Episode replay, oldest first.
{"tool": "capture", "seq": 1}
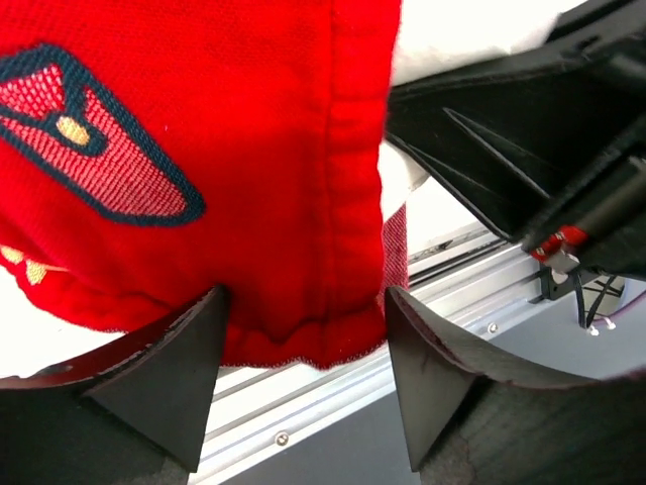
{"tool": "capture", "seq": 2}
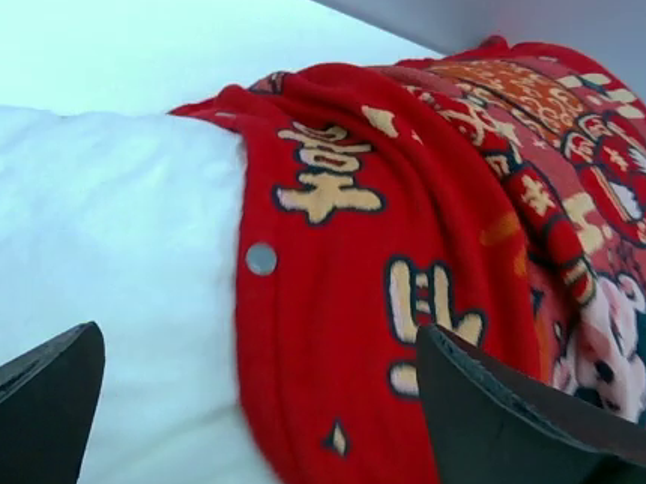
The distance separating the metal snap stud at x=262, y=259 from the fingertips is 12.2 centimetres.
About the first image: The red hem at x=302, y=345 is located 2.4 centimetres from the end effector's fingertips.
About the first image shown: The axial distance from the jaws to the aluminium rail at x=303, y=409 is 2.7 centimetres.
